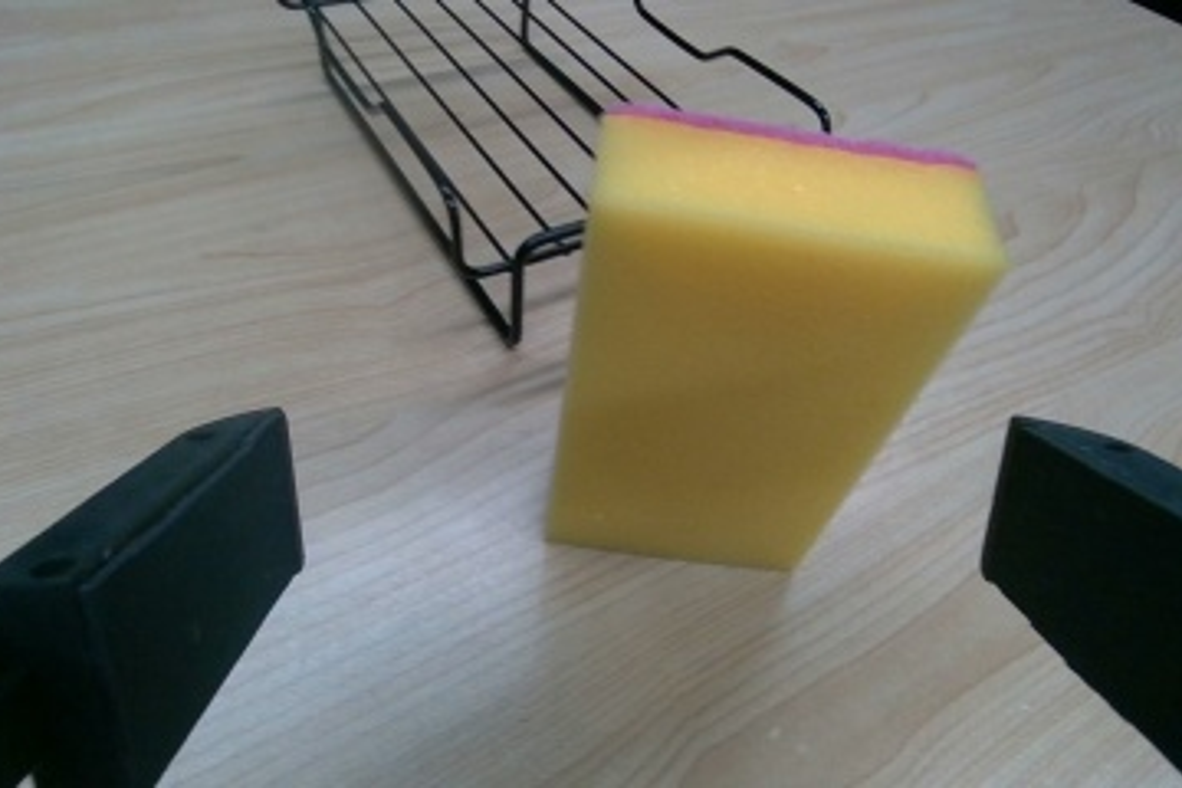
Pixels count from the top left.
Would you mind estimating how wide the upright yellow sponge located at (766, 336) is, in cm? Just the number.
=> 6.6
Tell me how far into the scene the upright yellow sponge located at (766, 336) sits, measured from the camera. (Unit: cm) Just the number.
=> 12.9
